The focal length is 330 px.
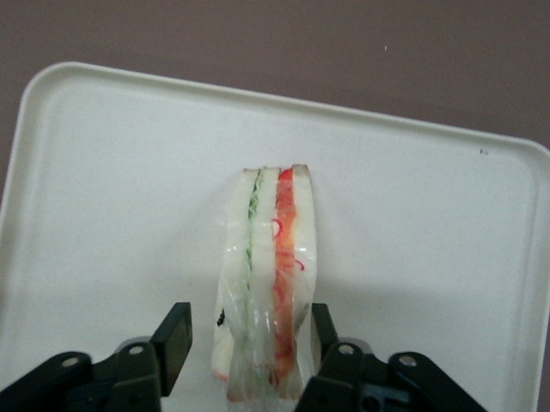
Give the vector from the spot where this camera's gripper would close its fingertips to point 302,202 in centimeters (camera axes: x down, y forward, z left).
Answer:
(-5.7, 2.5, -2.7)

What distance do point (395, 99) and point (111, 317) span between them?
253mm

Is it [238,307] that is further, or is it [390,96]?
[390,96]

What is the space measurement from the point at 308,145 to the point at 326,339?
0.485 feet

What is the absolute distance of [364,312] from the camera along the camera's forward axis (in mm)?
233

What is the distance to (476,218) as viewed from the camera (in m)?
0.237

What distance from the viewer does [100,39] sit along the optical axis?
238 millimetres

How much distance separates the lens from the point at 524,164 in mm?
239

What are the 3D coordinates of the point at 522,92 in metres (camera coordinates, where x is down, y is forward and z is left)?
(-0.087, 0.242, -0.180)

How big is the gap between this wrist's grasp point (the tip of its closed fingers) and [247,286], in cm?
1.5

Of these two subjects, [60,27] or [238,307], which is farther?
[60,27]

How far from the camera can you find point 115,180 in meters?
0.233

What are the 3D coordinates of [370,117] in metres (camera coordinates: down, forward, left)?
(-0.065, 0.232, -0.065)

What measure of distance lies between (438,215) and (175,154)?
0.628 feet

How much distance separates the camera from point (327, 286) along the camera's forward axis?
23.3 centimetres

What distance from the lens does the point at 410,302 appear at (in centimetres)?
23.4

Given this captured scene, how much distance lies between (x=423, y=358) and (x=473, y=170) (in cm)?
18.0

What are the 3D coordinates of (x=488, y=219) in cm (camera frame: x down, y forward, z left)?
(0.6, 23.8, -15.1)

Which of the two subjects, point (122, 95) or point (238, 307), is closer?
point (238, 307)

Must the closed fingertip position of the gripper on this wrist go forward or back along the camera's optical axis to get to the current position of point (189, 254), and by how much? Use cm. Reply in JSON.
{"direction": "forward", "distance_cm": 6.9}

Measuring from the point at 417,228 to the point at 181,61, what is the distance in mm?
207

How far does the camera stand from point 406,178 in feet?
0.778

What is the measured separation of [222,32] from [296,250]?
17.2cm

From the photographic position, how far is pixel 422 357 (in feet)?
0.347

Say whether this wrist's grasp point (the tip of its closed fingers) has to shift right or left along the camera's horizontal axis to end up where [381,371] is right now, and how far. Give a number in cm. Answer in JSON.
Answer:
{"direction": "right", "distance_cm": 4.7}
